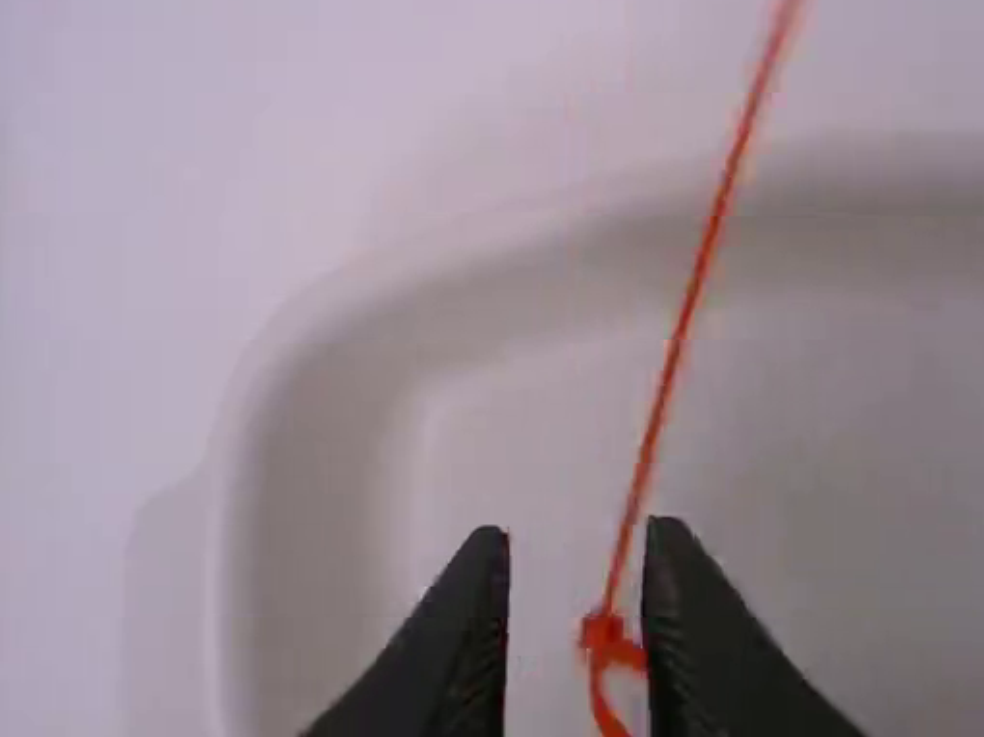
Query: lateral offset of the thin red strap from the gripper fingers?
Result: Right 0.7 cm.
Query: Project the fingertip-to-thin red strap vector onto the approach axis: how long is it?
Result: About 4.6 cm.
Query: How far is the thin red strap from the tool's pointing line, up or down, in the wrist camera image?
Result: Down 7.3 cm.
